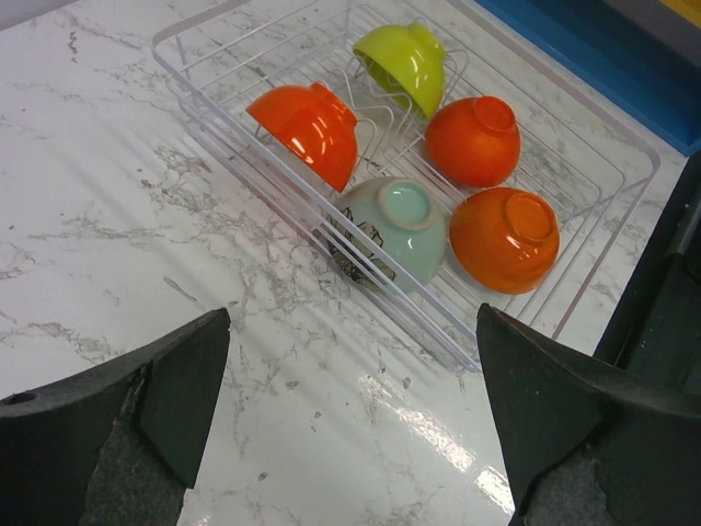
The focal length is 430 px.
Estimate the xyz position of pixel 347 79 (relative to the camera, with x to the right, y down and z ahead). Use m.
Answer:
(-0.011, -0.233, 0.538)

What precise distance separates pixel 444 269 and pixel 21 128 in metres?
0.44

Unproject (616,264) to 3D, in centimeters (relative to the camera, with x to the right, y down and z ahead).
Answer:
(31.0, 0.0, 50.9)

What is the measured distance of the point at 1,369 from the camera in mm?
328

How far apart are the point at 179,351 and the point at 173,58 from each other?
0.49 metres

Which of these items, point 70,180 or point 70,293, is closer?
point 70,293

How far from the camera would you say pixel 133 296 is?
14.65 inches

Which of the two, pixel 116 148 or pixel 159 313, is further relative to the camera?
pixel 116 148

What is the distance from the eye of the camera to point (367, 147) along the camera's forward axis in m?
0.49

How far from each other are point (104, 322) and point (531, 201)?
401mm

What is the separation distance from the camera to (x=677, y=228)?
1.856 ft

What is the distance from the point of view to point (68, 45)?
468 millimetres

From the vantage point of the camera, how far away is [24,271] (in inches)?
14.20

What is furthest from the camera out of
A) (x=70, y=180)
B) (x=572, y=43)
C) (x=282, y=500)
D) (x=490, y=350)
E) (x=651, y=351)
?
(x=572, y=43)

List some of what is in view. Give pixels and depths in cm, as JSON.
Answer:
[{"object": "pale mint bowl", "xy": [394, 225], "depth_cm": 35.8}]

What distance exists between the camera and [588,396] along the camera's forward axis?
76 millimetres

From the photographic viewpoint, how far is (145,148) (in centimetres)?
43.5

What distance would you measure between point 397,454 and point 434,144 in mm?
318
